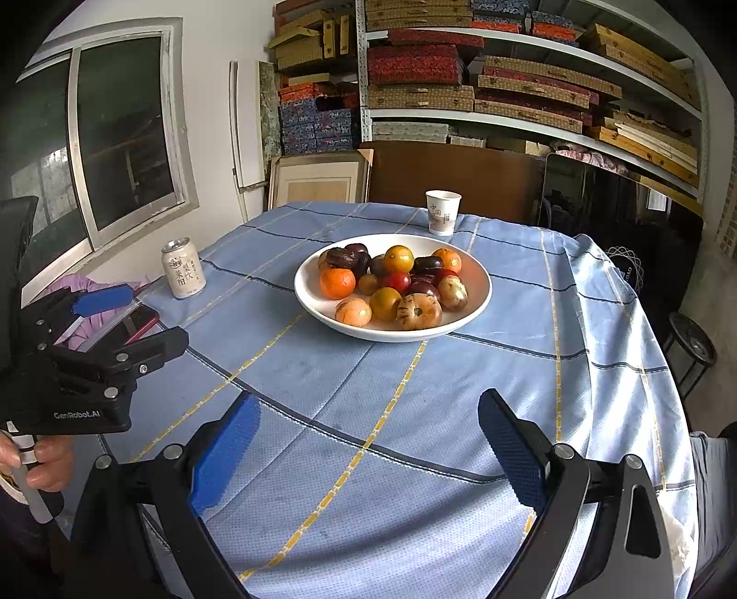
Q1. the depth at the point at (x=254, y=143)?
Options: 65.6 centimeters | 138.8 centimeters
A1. 138.8 centimeters

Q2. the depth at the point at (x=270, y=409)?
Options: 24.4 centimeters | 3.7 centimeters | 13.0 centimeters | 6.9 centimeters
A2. 24.4 centimeters

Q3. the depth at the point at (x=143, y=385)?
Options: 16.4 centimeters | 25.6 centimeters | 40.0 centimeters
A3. 25.6 centimeters

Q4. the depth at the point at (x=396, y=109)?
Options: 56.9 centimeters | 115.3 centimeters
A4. 115.3 centimeters

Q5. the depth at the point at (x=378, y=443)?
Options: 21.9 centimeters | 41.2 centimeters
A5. 21.9 centimeters

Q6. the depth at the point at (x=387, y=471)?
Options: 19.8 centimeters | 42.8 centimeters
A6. 19.8 centimeters

